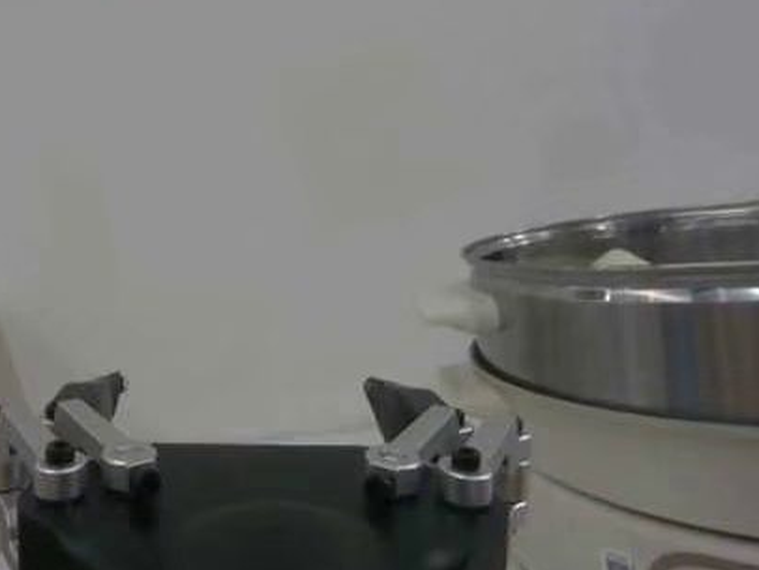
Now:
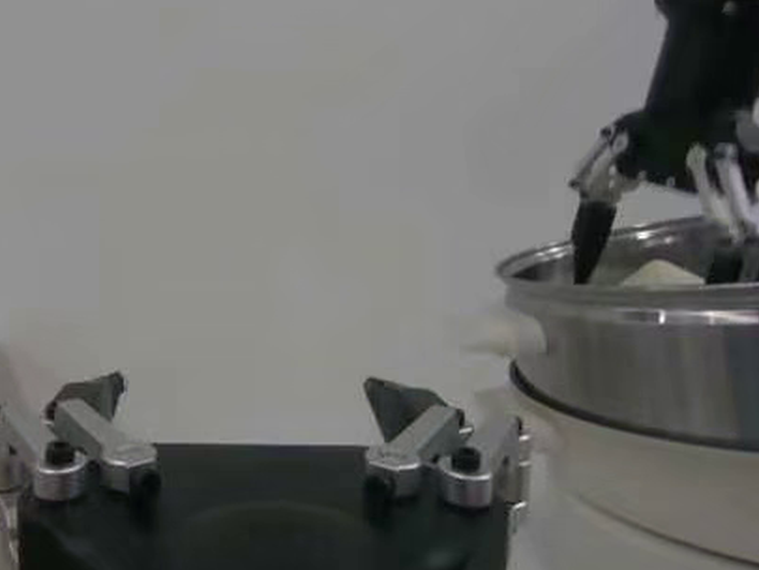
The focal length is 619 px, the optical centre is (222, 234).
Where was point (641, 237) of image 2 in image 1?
[601, 227]
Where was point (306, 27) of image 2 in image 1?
[301, 11]
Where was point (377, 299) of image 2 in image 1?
[359, 279]
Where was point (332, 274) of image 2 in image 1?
[317, 254]
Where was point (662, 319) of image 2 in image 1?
[608, 297]
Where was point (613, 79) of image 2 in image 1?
[598, 74]
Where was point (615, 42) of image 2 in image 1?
[602, 38]
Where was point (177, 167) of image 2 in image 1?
[170, 144]
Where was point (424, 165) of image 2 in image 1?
[410, 152]
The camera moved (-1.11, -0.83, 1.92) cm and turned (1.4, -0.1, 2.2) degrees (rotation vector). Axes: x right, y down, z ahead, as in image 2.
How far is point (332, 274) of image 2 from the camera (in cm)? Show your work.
Match in image 1: (317, 254)
Lens distortion: small
With the camera's turn undone = (317, 254) rotated by (-1.4, 0.1, -2.2) degrees = (319, 265)
Disparity in x = 319 - 332 = -13 px
Pixels from centre = 319 - 222 = 97 px
Depth = (focal length * move right - pixels from centre * move ahead) / disparity = (619 * (-1.11) - 97 * 1.92) / (-13) = (-687.09 - 186.24) / (-13) = -873.33 / (-13) = 67.2 cm
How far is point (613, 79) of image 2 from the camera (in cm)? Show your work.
Match in image 1: (598, 74)
Lens distortion: small
With the camera's turn undone = (598, 74) rotated by (-1.4, 0.1, -2.2) degrees = (591, 76)
Disparity in x = 591 - 613 = -22 px
Pixels from centre = 591 - 222 = 369 px
Depth = (focal length * move right - pixels from centre * move ahead) / disparity = (619 * (-1.11) - 369 * 1.92) / (-22) = (-687.09 - 708.48) / (-22) = -1395.57 / (-22) = 63.4 cm
